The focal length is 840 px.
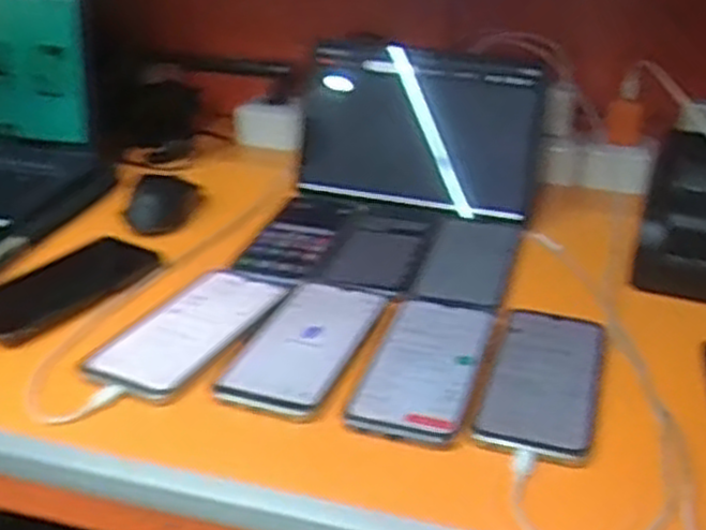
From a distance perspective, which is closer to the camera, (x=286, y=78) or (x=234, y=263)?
(x=234, y=263)

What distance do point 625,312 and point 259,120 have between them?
520 millimetres

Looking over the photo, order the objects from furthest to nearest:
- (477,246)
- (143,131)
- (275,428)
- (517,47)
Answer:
(143,131)
(517,47)
(477,246)
(275,428)

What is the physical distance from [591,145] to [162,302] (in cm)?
49.3

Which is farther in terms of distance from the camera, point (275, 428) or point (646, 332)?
point (646, 332)

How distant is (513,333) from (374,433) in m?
0.15

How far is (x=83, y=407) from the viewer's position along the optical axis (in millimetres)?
578

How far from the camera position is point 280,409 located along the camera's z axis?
567 mm

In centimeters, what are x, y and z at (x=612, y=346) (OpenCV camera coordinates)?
(20.5, 6.4, 65.5)

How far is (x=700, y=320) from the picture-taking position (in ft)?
2.27

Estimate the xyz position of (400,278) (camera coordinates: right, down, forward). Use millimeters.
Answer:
(40, 11, 712)

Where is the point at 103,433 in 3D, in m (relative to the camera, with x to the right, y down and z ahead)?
(-0.165, 0.112, 0.566)

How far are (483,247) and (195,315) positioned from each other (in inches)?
11.53

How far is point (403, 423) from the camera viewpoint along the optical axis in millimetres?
547

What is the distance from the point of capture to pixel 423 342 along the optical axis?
63.2 centimetres

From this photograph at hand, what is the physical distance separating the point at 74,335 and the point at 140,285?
0.10 m

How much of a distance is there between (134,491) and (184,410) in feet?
0.25

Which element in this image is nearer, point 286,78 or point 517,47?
point 517,47

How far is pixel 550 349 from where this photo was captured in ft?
2.04

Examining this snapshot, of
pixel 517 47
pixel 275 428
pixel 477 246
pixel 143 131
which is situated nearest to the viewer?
pixel 275 428

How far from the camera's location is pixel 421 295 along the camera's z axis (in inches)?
27.96

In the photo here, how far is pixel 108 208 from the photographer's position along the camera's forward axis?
0.82 metres

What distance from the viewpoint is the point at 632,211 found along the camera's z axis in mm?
863
